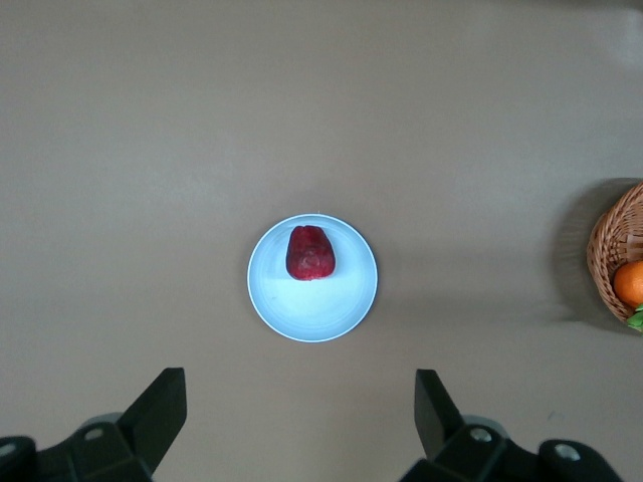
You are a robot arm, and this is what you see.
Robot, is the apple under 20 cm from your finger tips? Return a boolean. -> false
